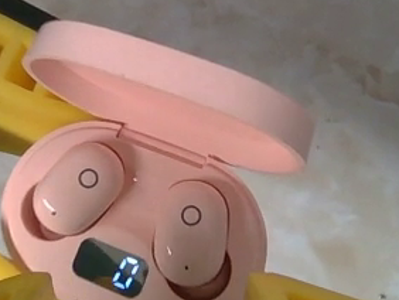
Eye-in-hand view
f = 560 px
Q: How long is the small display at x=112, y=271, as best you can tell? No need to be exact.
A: 15 mm
